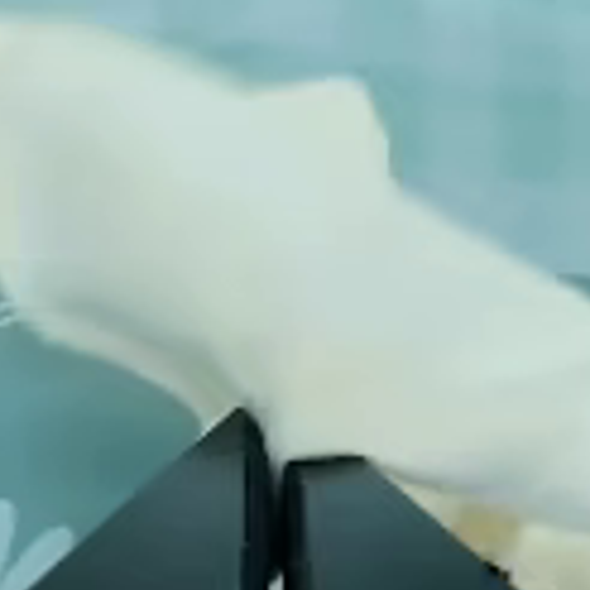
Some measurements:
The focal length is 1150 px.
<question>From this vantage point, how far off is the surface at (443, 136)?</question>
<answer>The camera is 46.5 cm from the surface at (443, 136).</answer>
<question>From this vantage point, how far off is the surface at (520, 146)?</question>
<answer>The camera is 48.9 cm from the surface at (520, 146).</answer>
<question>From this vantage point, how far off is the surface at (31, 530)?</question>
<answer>The camera is 35.5 cm from the surface at (31, 530).</answer>
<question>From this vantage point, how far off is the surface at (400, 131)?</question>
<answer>The camera is 45.2 cm from the surface at (400, 131).</answer>
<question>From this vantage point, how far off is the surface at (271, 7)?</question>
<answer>The camera is 42.2 cm from the surface at (271, 7).</answer>
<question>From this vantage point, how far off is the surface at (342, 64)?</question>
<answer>The camera is 43.9 cm from the surface at (342, 64).</answer>
